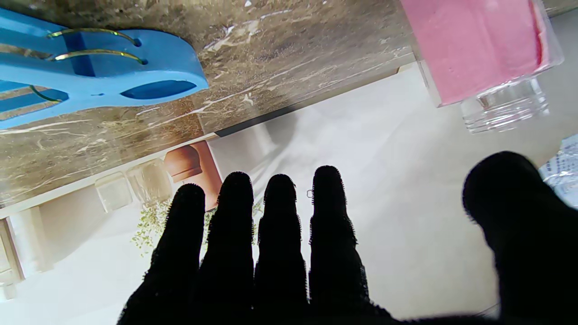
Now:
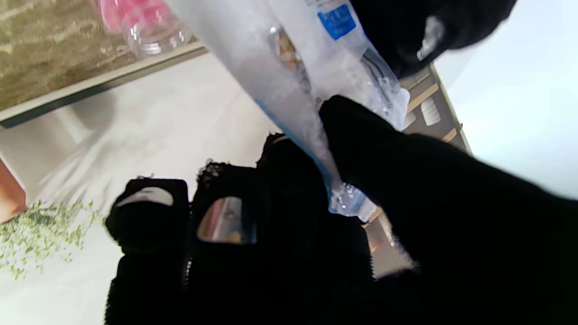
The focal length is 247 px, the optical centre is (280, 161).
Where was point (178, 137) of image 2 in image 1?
[342, 160]
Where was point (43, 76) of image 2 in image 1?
[270, 105]
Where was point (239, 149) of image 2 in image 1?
[397, 179]
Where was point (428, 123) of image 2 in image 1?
out of view
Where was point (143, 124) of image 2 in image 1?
[315, 144]
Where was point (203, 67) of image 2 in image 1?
[374, 94]
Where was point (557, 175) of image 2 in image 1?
out of view
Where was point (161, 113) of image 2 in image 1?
[331, 135]
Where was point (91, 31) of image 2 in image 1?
[327, 73]
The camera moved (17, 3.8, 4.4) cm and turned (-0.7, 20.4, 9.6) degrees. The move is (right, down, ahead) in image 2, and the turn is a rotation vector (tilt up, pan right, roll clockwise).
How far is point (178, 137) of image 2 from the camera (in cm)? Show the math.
In image 1: (342, 160)
Lens distortion: small
Without the rotation = (342, 160) rotated by (0.7, -20.4, -9.6) degrees = (252, 154)
Shift in x = 252 − 178 = 74 px
Pixels from centre = 252 − 280 = -28 px
Depth = (focal length × move right − pixels from centre × move ahead) / shift = (247 × 17 − (-28) × 4.4) / 74 = (4199 − (-123.2)) / 74 = 4322.2 / 74 = 58.4 cm
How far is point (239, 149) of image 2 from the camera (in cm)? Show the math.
In image 1: (397, 179)
Lens distortion: small
Without the rotation = (397, 179) rotated by (0.7, -20.4, -9.6) degrees = (303, 163)
Shift in x = 303 − 239 = 64 px
Pixels from centre = 303 − 280 = 23 px
Depth = (focal length × move right − pixels from centre × move ahead) / shift = (247 × 17 − 23 × 4.4) / 64 = (4199 − 101.2) / 64 = 4097.8 / 64 = 64.0 cm
